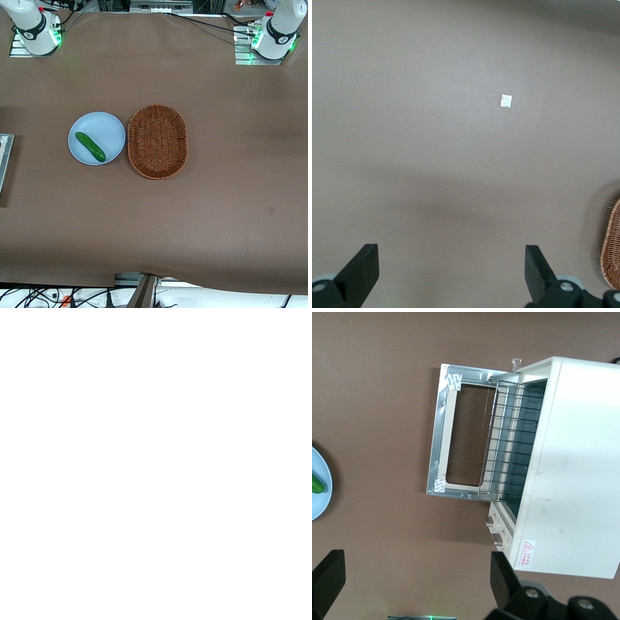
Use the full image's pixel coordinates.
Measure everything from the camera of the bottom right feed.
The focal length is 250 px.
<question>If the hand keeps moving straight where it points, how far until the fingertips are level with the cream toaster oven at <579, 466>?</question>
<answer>roughly 23.5 cm</answer>
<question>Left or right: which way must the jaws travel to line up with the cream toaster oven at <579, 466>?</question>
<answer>right</answer>
